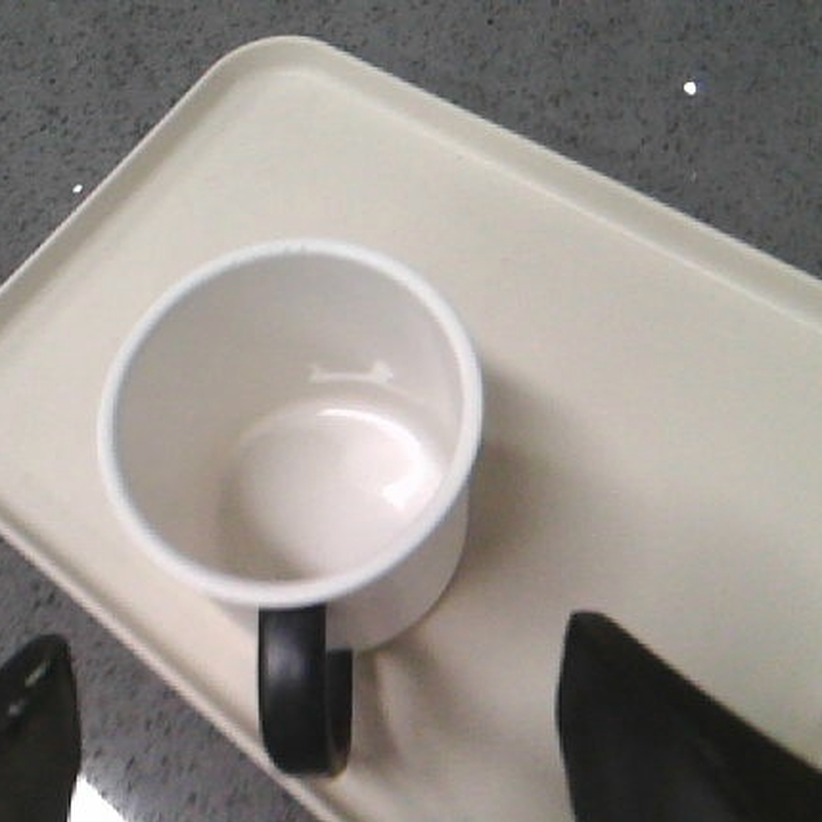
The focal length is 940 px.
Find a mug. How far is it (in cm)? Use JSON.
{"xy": [292, 407], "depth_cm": 31.9}
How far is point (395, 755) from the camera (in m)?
0.274
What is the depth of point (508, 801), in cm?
26.4
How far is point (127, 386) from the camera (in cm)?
25.0
